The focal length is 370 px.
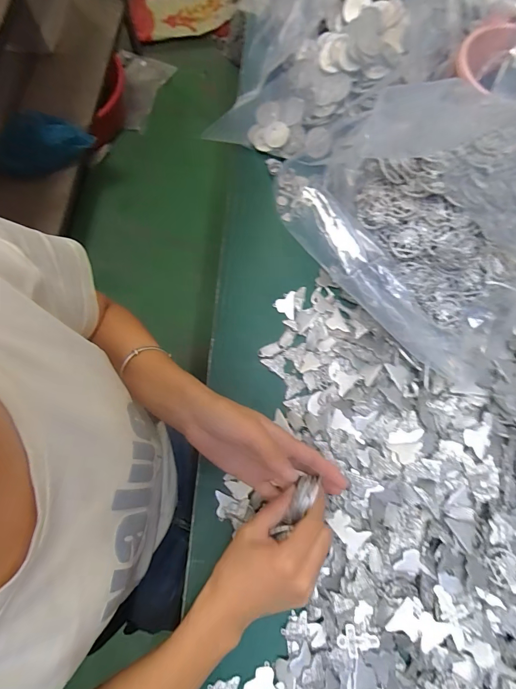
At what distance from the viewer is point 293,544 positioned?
296 mm

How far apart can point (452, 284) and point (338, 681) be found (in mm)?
420

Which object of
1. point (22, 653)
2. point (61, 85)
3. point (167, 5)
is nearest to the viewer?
point (22, 653)

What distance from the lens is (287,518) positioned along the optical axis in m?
0.316

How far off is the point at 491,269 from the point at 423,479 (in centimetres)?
23.4

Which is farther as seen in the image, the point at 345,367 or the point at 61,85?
the point at 61,85

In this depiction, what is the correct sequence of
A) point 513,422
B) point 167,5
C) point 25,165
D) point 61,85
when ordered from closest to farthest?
point 513,422 < point 25,165 < point 61,85 < point 167,5

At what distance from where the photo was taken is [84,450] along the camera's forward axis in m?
0.256

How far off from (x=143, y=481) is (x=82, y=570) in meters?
0.077

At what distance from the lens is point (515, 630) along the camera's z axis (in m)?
0.359

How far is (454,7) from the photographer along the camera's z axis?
487 millimetres

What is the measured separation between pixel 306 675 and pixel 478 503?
0.241 meters

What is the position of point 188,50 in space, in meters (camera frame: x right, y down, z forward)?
(-0.276, -1.156, 1.444)

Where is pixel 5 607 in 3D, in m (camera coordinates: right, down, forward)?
(-0.140, 0.146, 0.202)

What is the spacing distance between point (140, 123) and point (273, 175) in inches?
45.29

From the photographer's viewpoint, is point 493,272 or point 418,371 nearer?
point 493,272

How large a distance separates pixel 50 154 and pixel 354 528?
4.151 ft

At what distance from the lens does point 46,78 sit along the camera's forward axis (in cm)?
133.6

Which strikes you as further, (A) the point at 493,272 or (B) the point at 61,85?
(B) the point at 61,85

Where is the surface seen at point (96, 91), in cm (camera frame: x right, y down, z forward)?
(-63.0, -98.6, 142.5)

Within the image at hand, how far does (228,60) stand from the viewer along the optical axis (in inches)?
57.22

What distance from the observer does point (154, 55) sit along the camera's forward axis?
4.741 feet

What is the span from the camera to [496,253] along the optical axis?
1.304ft
